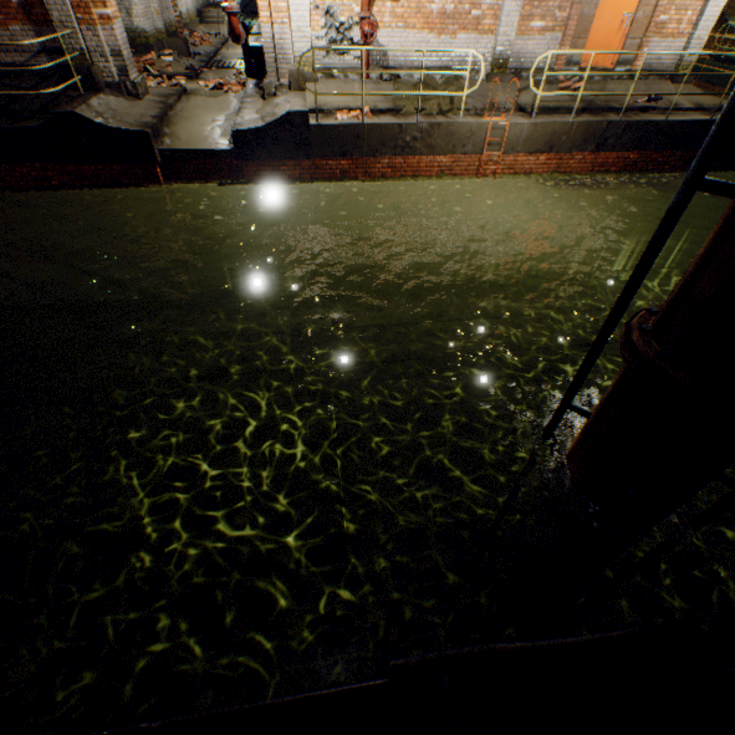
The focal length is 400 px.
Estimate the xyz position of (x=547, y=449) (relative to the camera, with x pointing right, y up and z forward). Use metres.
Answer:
(4.10, -1.86, 8.99)

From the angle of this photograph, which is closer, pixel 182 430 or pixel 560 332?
pixel 182 430

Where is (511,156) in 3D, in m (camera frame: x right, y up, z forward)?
(3.58, 5.23, 9.75)

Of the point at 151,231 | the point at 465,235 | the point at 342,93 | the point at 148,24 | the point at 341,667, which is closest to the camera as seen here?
the point at 341,667

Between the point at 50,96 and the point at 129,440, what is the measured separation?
26.0 feet

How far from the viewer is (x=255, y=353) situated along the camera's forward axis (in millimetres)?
10792

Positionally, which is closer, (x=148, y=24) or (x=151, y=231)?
(x=151, y=231)

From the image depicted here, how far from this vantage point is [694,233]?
12150 millimetres

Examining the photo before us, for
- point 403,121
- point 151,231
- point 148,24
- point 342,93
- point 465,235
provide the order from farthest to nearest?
point 148,24 > point 465,235 > point 151,231 > point 403,121 > point 342,93

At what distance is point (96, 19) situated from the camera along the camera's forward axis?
8649 millimetres

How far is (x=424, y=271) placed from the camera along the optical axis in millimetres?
11777

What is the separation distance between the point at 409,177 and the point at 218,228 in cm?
502

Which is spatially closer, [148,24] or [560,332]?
[560,332]

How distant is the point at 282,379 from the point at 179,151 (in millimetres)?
5685

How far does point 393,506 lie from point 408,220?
721cm

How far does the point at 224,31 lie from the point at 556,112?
1835 centimetres

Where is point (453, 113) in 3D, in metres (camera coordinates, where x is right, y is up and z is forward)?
(2.08, 6.13, 9.53)

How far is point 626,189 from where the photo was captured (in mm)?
10804

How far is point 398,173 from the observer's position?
31.8 feet

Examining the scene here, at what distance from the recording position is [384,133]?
896 cm

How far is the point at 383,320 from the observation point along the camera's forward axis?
1154 cm

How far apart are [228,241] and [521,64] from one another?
9009 millimetres

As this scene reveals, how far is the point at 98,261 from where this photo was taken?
10217 mm
